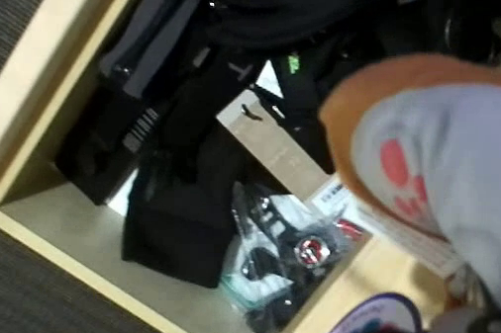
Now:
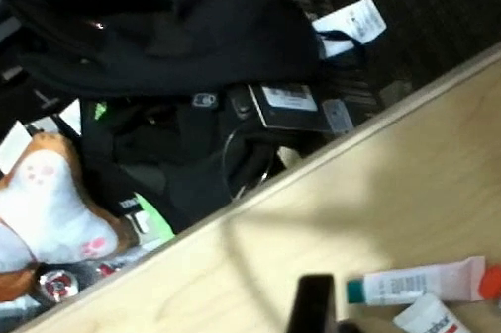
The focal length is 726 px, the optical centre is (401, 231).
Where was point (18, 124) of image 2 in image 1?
[222, 108]
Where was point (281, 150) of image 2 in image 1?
[496, 23]
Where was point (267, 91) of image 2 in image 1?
out of view
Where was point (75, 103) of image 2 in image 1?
[268, 64]
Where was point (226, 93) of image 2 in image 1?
out of view
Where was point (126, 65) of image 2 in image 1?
out of view
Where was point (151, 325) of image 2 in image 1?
hidden
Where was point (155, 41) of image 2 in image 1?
out of view
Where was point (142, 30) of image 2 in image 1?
out of view
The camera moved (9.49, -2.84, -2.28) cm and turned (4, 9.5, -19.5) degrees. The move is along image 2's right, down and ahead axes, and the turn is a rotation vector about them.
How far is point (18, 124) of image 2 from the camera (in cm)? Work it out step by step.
Same point in image 1: (222, 108)
Lens distortion: small
Corrected for the turn = (222, 108) rotated by (-4, -9.5, 19.5) degrees = (139, 78)
Parallax in x = 139 - 18 = 121 px
Pixels from centre = 139 - 401 = -262 px
Depth = (focal length * move right - pixels from centre * move ahead) / parallax = (726 * 9.49 - (-262) * (-2.28)) / 121 = (6889.74 - 597.36) / 121 = 6292.38 / 121 = 52.0 cm
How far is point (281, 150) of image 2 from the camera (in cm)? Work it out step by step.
Same point in image 1: (496, 23)
Lens distortion: small
Corrected for the turn = (496, 23) rotated by (-4, -9.5, 19.5) degrees = (430, 101)
Parallax in x = 430 - 281 = 149 px
Pixels from centre = 430 - 401 = 29 px
Depth = (focal length * move right - pixels from centre * move ahead) / parallax = (726 * 9.49 - 29 * (-2.28)) / 149 = (6889.74 - (-66.12)) / 149 = 6955.86 / 149 = 46.7 cm
